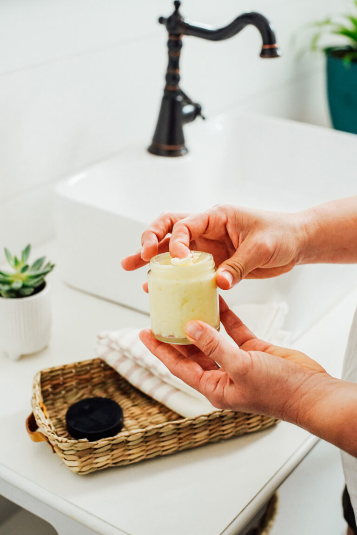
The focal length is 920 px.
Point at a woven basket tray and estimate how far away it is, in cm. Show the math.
Location: (138, 418)
Endpoints: (33, 407), (275, 422)
Size in pixels = √((275 - 33)² + (422 - 407)²) = 242 px
Real size ≈ 26.5 cm
Depth = focal length · real size / size in pixels = 920 · 26.5 / 242 = 100.7 cm
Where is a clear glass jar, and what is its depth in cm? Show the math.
Location: (182, 295)
Endpoints: (169, 343), (194, 251)
Size in pixels = √((194 - 169)² + (343 - 251)²) = 95 px
Real size ≈ 9.5 cm
Depth = focal length · real size / size in pixels = 920 · 9.5 / 95 = 92.0 cm
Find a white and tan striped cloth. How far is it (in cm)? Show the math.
Location: (159, 375)
Endpoints: (122, 375), (288, 333)
Size in pixels = √((288 - 122)² + (375 - 333)²) = 171 px
Real size ≈ 19.8 cm
Depth = focal length · real size / size in pixels = 920 · 19.8 / 171 = 106.5 cm
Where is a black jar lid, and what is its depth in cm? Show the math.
Location: (94, 418)
Endpoints: (66, 422), (122, 415)
Size in pixels = √((122 - 66)² + (422 - 415)²) = 56 px
Real size ≈ 6.2 cm
Depth = focal length · real size / size in pixels = 920 · 6.2 / 56 = 101.9 cm
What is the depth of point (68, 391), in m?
1.079
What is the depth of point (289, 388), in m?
0.897
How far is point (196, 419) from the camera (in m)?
0.982
